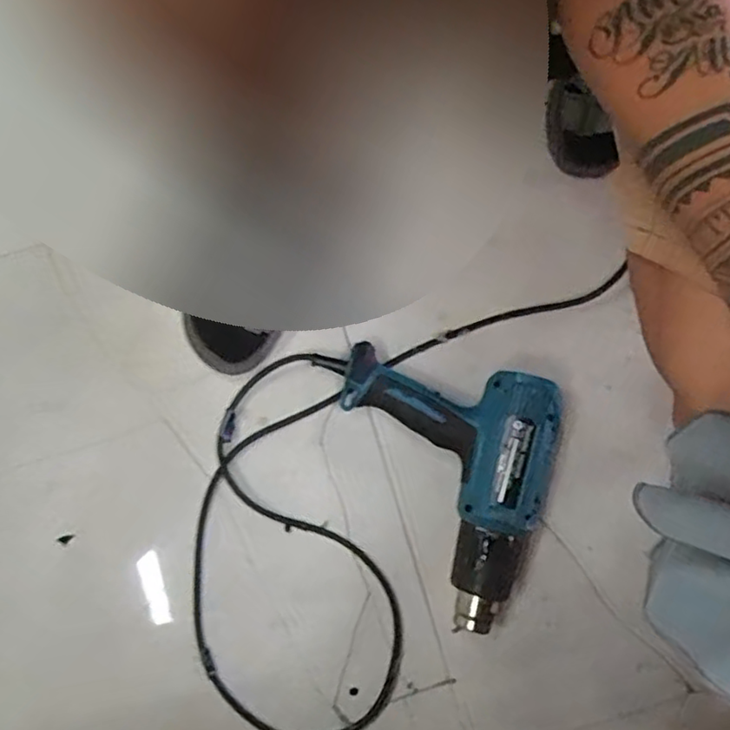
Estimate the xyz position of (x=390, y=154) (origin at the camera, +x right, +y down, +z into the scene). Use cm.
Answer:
(2.6, -21.8, 65.6)

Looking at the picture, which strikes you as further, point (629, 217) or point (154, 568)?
point (154, 568)

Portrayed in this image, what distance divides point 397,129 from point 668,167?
378 mm

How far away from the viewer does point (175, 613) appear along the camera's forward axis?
2.034 feet

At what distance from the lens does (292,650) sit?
60.7cm

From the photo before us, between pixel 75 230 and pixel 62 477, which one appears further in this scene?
pixel 62 477

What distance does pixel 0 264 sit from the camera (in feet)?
2.17

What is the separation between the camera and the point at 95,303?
0.68m

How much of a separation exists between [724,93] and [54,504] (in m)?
0.64

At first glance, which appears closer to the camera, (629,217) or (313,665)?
(629,217)

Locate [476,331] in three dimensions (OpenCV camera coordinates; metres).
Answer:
(0.111, -0.034, 0.639)

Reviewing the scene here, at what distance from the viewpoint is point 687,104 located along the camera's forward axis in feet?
1.03

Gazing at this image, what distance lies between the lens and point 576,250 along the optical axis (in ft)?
2.06

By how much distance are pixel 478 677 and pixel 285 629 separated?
187 millimetres

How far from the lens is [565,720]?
599mm

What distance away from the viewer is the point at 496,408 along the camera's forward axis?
57.3 centimetres

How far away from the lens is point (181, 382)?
64.1 centimetres

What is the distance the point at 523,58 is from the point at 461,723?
0.67 m

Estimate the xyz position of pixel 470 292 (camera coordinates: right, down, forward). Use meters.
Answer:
(0.107, -0.074, 0.644)

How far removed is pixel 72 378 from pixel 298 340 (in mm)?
238

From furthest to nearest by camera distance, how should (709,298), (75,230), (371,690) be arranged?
1. (371,690)
2. (75,230)
3. (709,298)

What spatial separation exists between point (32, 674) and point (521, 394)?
0.52m

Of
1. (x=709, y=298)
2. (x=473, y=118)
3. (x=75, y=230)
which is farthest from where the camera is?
(x=473, y=118)
